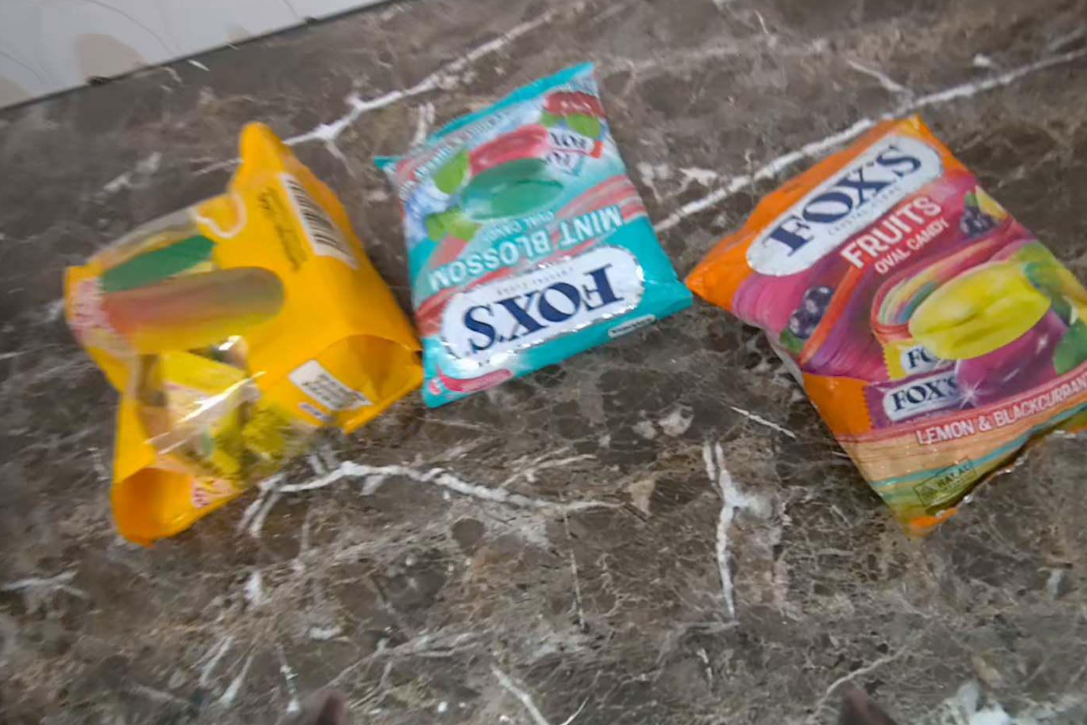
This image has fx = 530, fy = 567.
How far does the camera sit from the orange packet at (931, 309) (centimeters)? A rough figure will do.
20 centimetres

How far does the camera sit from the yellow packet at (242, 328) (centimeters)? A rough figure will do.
23 centimetres

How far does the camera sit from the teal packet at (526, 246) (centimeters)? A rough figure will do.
25 centimetres

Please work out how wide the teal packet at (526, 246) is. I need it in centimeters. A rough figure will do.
12 centimetres

